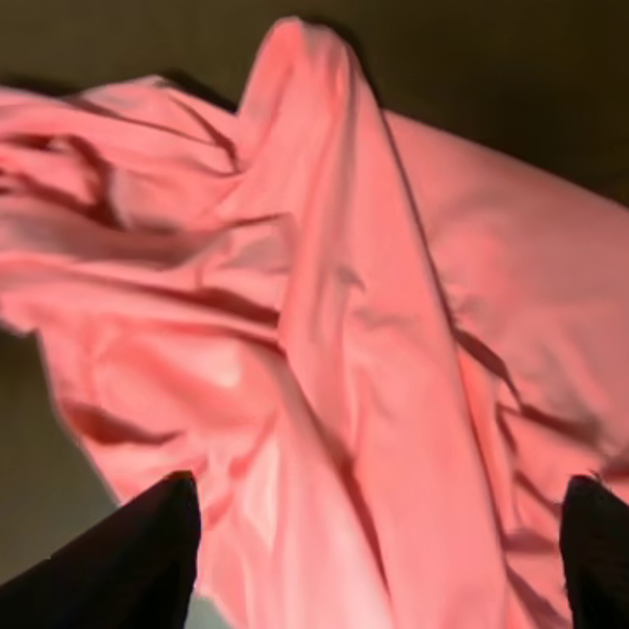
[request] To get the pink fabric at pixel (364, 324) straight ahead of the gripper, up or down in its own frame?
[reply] down
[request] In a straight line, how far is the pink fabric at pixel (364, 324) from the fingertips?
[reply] 242mm
